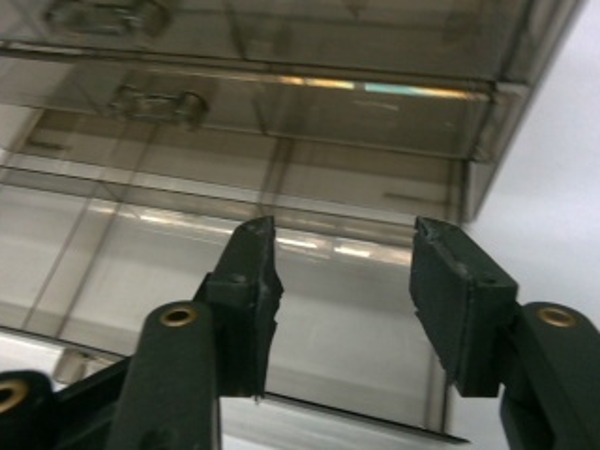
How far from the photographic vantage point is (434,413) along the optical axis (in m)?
0.133

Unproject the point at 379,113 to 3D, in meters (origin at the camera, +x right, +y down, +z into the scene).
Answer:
(0.025, -0.035, 0.126)

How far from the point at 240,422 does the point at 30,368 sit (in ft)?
0.285

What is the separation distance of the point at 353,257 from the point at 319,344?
0.036 meters

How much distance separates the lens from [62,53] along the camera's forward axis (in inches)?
5.49

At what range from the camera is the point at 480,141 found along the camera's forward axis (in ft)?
0.408

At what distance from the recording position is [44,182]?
20.4 centimetres

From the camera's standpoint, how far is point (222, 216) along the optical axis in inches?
7.13

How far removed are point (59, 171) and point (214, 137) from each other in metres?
0.081

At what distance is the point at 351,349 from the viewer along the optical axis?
0.481 feet

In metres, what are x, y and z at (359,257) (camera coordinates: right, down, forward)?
(0.024, 0.013, 0.163)

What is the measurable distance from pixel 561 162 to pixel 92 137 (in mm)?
224

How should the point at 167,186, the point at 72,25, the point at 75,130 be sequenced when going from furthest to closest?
the point at 75,130, the point at 167,186, the point at 72,25

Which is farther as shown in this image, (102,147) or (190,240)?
(102,147)

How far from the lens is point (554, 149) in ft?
0.577

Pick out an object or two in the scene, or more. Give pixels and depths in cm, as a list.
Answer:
- drawer [102,254]: 18.0 cm

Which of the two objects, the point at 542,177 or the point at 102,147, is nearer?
the point at 542,177

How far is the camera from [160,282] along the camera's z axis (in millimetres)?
170
